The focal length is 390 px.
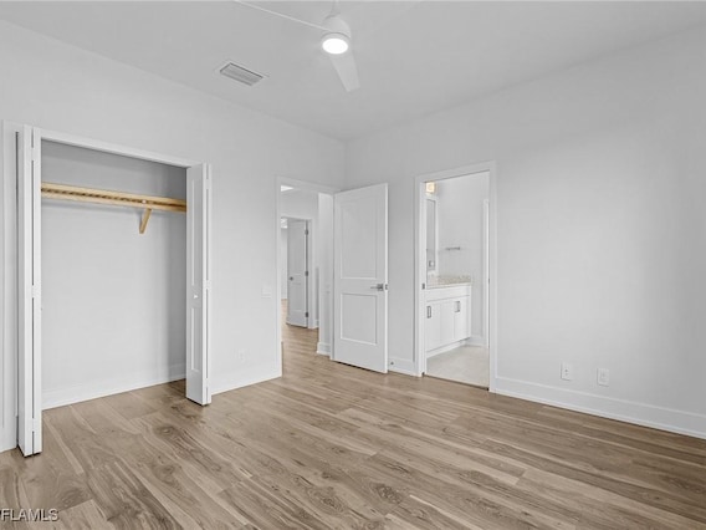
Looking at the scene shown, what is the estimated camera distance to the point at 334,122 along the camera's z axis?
461 centimetres

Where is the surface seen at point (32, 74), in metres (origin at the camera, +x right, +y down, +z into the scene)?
(-2.32, -1.39, 2.96)

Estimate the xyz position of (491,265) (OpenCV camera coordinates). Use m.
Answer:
(1.37, 0.01, 3.79)

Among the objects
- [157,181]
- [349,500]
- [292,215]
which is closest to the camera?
[349,500]

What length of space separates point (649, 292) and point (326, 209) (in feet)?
12.7

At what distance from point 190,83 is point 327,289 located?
298 centimetres

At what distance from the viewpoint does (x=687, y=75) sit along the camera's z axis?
2.75m

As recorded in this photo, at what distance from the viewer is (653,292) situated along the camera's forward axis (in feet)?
9.45

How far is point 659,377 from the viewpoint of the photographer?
285cm

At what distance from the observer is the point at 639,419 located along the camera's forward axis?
2.91m

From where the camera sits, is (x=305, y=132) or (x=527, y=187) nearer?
(x=527, y=187)

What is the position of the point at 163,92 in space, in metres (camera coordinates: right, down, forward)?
(-1.71, -1.56, 3.63)

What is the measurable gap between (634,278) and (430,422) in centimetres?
196

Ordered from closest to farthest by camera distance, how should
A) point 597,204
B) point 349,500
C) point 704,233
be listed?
point 349,500 < point 704,233 < point 597,204

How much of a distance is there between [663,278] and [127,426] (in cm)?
423

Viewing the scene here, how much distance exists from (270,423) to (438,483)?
1455 millimetres

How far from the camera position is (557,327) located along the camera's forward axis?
3373 millimetres

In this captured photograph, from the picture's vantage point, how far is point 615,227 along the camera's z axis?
3.05 meters

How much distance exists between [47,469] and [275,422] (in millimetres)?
1410

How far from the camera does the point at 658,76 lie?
2.86m

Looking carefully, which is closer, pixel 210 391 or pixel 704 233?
pixel 704 233

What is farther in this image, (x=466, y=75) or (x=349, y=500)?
(x=466, y=75)

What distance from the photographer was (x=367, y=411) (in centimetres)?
334
